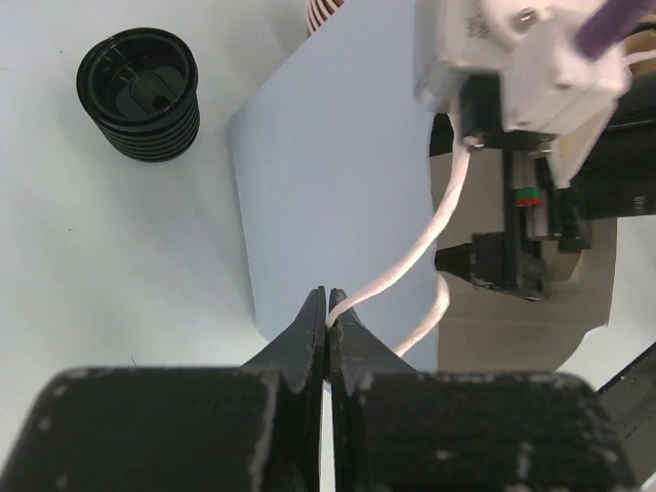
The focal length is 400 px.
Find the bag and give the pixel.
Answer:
(328, 183)

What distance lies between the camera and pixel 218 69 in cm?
41.6

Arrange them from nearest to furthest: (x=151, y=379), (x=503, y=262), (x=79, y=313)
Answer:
(x=151, y=379) → (x=503, y=262) → (x=79, y=313)

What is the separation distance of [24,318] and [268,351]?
380 millimetres

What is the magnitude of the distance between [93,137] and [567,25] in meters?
0.411

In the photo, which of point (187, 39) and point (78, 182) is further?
point (187, 39)

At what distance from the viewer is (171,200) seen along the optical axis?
1.295 feet

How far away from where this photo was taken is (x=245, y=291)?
0.403 m

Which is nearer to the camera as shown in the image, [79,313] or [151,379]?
[151,379]

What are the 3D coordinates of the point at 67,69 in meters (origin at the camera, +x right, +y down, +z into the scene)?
(-0.257, -0.175, 0.385)

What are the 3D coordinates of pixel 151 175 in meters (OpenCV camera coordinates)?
(-0.178, -0.072, 0.393)

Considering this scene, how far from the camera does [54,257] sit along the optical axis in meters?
0.368

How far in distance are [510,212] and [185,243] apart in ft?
1.061

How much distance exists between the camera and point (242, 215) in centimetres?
39.0

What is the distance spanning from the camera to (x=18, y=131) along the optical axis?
37.1 cm

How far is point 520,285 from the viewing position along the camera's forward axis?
151 mm

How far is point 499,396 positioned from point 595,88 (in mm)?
97

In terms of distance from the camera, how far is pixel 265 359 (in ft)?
0.275
